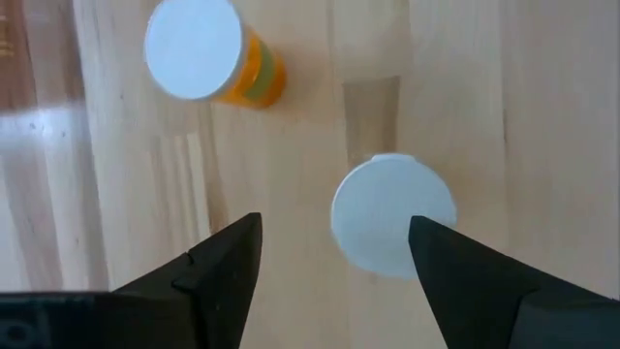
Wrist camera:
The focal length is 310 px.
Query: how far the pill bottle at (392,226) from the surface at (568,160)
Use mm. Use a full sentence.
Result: The distance from the pill bottle at (392,226) to the surface at (568,160) is 113mm.
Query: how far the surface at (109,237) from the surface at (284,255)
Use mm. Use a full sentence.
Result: The distance from the surface at (109,237) to the surface at (284,255) is 133mm.
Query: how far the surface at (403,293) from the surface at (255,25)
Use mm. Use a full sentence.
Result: The distance from the surface at (403,293) to the surface at (255,25) is 181mm.
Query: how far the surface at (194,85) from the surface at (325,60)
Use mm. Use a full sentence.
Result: The distance from the surface at (194,85) to the surface at (325,60) is 82mm.
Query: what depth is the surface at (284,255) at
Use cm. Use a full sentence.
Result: The camera sees the surface at (284,255) at a depth of 19.7cm.
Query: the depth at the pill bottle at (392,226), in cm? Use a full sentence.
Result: From the viewpoint of this photo, the pill bottle at (392,226) is 11.3cm away.
